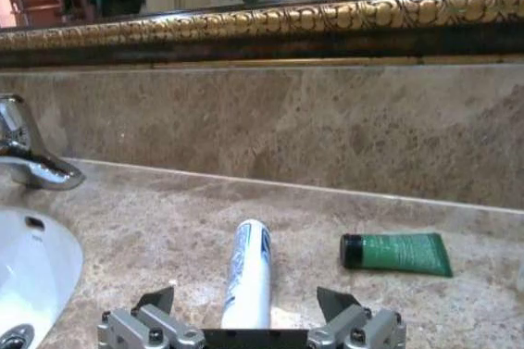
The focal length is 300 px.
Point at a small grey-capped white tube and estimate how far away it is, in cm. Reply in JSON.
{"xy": [247, 307], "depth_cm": 23.5}
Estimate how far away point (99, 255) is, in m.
0.358
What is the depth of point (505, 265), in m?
0.289
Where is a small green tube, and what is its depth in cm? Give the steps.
Position in the image: (419, 252)
Edge pixels: (341, 255), (447, 255)
Size in the image = 447 − 341 = 106 px
Physical size ≈ 10.2 cm
Distance from the camera = focal length × physical size / size in the image = 300 × 10.2 / 106 = 28.9 cm
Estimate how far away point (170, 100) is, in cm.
45.3
